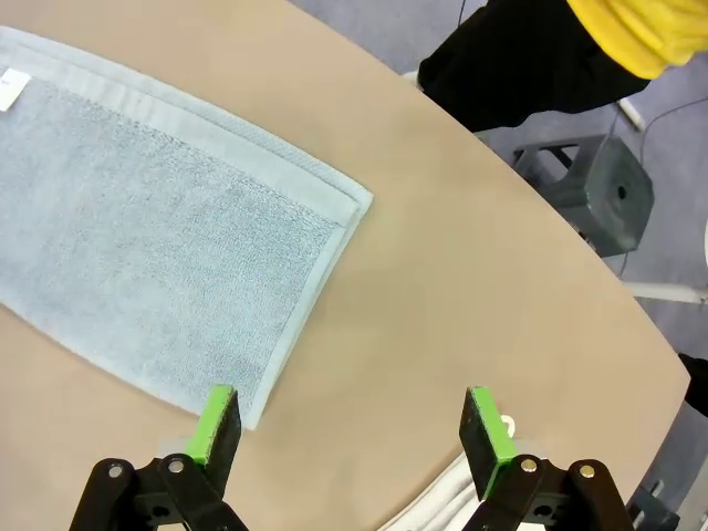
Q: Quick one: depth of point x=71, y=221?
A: 213 mm
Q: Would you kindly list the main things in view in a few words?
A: Table, cloth, gripper fingers, part of a person, floor
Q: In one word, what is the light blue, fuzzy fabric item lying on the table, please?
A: Towel
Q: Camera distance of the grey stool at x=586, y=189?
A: 830 mm
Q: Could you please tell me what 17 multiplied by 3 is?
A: It is 51
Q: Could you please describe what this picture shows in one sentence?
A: A robot gripper with two green-tipped fingers is over a tan table with a folded light blue cloth on it, while a person in a yellow top is partly visible beyond the table's edge.
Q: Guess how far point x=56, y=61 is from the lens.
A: 201 mm
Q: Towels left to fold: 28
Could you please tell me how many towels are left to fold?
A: 28 towels
